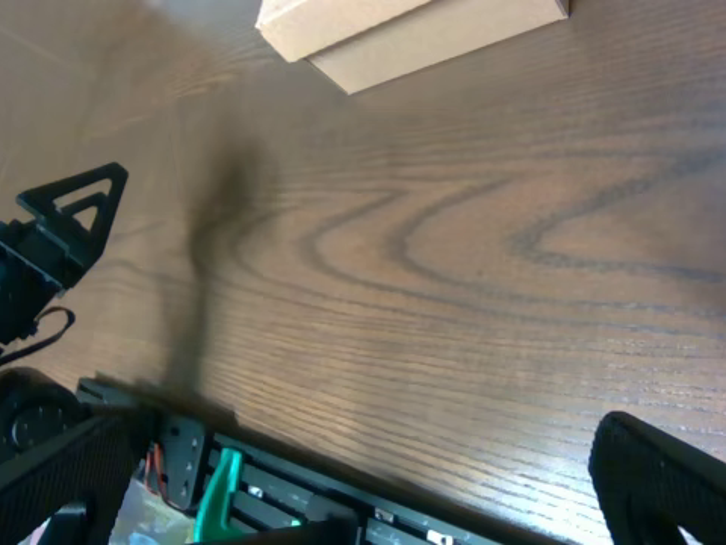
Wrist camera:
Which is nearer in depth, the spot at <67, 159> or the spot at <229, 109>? The spot at <229, 109>
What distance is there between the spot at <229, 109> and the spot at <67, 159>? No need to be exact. 53 cm
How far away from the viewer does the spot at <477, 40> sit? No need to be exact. 34 cm
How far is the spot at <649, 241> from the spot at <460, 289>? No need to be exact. 11 cm
